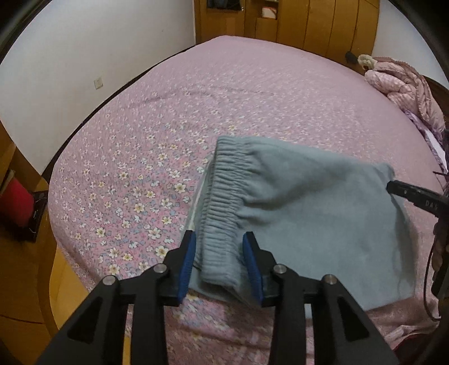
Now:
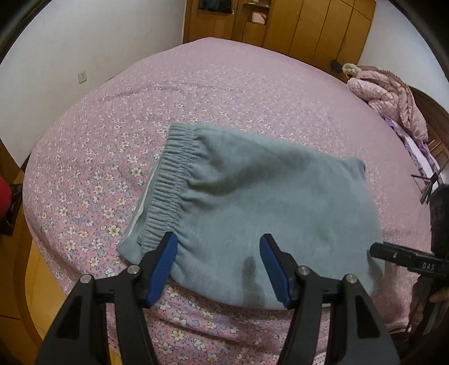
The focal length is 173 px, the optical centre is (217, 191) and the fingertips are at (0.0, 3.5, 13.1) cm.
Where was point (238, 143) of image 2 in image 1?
[290, 157]
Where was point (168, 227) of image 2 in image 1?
[228, 246]
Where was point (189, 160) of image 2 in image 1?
[243, 177]
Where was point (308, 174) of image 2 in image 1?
[349, 184]
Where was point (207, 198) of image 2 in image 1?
[261, 215]
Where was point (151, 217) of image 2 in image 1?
[208, 237]
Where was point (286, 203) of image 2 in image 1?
[331, 215]
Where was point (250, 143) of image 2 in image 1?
[301, 157]
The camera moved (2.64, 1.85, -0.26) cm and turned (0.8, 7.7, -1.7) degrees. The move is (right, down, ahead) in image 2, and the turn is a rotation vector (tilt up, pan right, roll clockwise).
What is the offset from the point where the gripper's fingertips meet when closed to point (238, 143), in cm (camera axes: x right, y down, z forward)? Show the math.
Match in image 1: (290, 157)
Lens distortion: too large to triangulate
Depth by eye ≈ 15.7 cm
Right of the camera ≈ 2.0 cm
Down from the camera ≈ -4.6 cm
Offset = (right, down, depth) - fingertips = (2.0, -4.6, 15.7) - (0.0, 3.5, 13.1) = (2.0, -8.1, 2.6) cm
Is that point where the fingertips would close? no
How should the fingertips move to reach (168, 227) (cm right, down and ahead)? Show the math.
Match in image 1: (228, 246)
Lens distortion: small
With the camera's turn undone = (228, 246) rotated by (-0.8, -7.7, 1.7) degrees = (203, 249)
Disparity in x = 203 - 168 = 35 px
Pixels from centre = 203 - 217 = -14 px
Depth = (focal length · move right - pixels from centre · move ahead) / disparity = (173 · 2.64 - (-14) · (-0.26)) / 35 = (456.72 - 3.64) / 35 = 453.08 / 35 = 12.9 cm
Right of the camera ≈ -3.8 cm
Down from the camera ≈ 2.8 cm
Offset = (right, down, depth) - fingertips = (-3.8, 2.8, 12.9) - (0.0, 3.5, 13.1) = (-3.8, -0.7, -0.2) cm
Is that point where the fingertips would close? maybe
